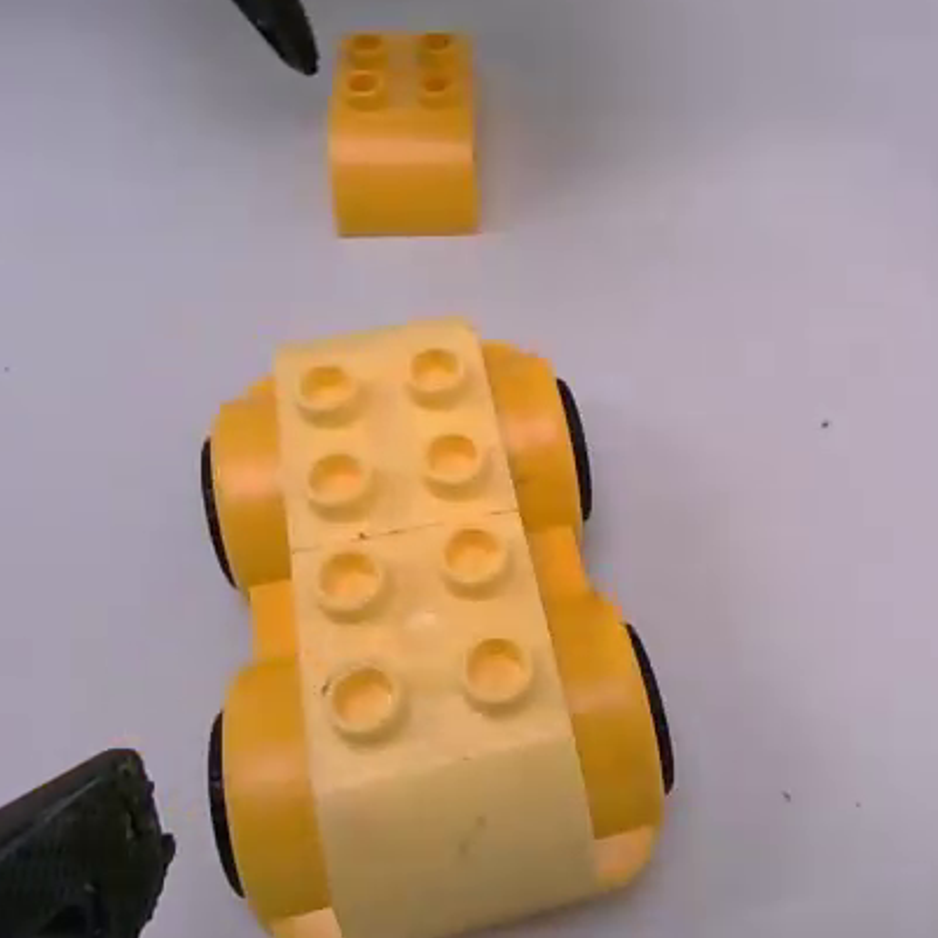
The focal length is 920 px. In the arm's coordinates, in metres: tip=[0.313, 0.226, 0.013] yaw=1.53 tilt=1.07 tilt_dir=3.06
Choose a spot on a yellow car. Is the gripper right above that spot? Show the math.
Yellow car: pixel (433, 639)
Going straight down, the gripper lands at: (590, 850)
Error right in the image: about -0.020 m
Error up in the image: about 0.022 m
Image right, in the arm's axes = (cos(yaw), sin(yaw)) = (cos(1.53), sin(1.53)) = (0.041, 0.999)
Image up, in the arm's axes = (-sin(yaw), cos(yaw)) = (-0.999, 0.041)
Move = error right * image right + error up * image up = -0.020 * (0.041, 0.999) + 0.022 * (-0.999, 0.041) = (-0.023, -0.019) m
Target = tip + move = (0.313, 0.226) + (-0.023, -0.019) = (0.290, 0.207) m
Length of the move = sqrt((-0.023)^2 + (-0.019)^2) = 0.030 m
Lined up (within 0.02 m)? 0.030 >= 0.02, so no
